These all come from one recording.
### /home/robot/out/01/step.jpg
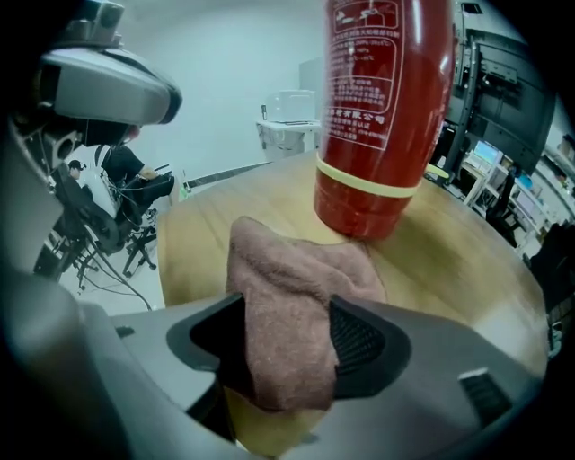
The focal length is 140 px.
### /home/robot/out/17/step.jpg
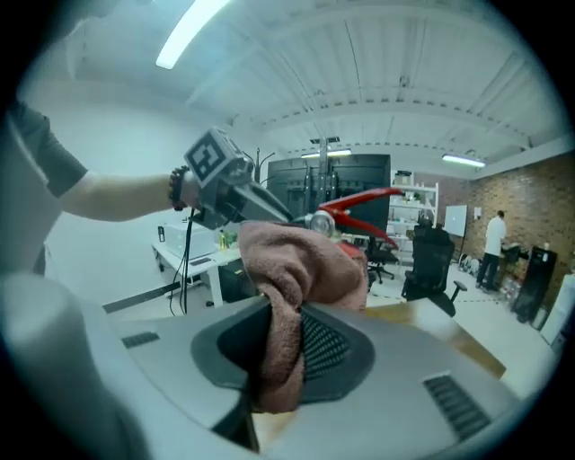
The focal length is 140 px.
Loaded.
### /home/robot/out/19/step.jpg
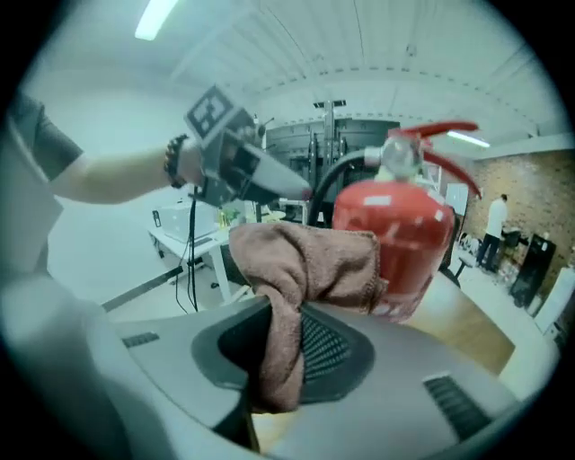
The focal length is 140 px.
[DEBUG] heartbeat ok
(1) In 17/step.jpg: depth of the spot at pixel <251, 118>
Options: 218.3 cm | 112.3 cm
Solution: 218.3 cm
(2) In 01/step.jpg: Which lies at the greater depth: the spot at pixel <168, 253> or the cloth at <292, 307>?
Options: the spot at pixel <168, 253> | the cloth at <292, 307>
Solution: the spot at pixel <168, 253>
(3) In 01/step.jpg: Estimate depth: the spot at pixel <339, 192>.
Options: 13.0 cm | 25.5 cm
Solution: 13.0 cm
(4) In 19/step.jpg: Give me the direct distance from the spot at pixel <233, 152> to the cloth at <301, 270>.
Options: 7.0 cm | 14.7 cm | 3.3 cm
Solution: 14.7 cm
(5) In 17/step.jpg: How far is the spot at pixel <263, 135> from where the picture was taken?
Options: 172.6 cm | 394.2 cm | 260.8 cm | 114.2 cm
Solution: 260.8 cm
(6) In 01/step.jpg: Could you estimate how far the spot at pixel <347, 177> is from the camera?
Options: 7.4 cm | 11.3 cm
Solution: 11.3 cm
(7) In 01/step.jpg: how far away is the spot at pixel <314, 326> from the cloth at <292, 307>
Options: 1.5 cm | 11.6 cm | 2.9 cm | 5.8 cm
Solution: 2.9 cm
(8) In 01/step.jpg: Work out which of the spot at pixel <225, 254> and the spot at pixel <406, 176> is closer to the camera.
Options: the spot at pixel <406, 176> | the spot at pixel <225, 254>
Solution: the spot at pixel <406, 176>
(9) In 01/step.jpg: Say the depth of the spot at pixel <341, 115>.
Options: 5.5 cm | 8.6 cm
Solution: 8.6 cm
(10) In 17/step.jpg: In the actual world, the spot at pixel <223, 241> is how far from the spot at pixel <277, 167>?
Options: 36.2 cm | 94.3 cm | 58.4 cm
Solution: 94.3 cm
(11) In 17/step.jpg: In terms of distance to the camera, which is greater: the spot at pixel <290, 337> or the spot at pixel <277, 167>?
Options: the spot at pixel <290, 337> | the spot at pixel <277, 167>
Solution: the spot at pixel <277, 167>
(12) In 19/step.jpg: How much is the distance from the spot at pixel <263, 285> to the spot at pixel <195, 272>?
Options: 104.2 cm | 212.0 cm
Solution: 212.0 cm
